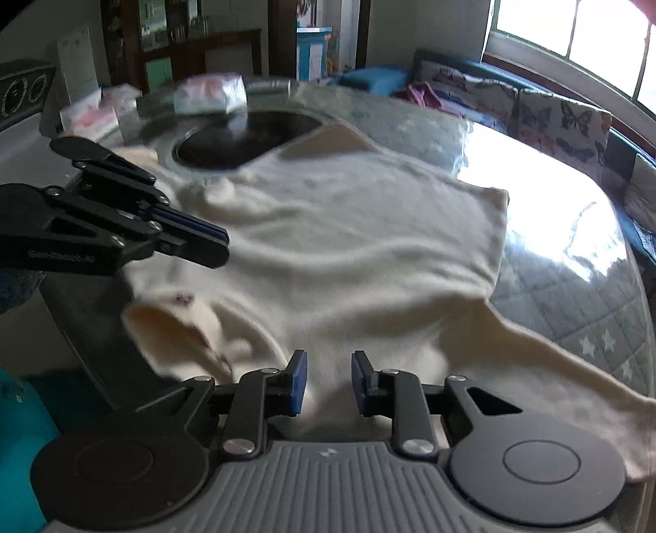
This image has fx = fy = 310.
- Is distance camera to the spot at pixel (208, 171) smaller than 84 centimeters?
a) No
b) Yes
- b)
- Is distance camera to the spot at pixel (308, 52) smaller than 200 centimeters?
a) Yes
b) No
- b)
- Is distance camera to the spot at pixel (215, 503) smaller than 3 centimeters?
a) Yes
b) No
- b)
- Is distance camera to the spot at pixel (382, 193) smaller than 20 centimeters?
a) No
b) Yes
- a)
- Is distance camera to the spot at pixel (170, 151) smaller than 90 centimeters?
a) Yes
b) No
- a)
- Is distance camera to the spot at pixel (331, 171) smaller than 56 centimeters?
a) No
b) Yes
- b)
